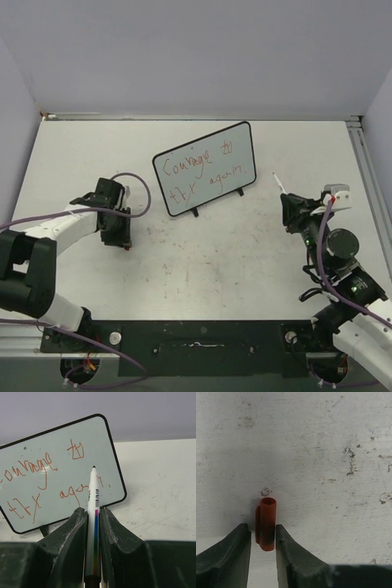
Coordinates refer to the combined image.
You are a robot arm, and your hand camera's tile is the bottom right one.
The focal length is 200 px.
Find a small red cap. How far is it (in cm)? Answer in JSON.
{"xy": [266, 516], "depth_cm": 13.6}
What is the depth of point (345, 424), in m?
0.119
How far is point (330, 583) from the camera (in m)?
0.032
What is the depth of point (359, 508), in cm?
15.7
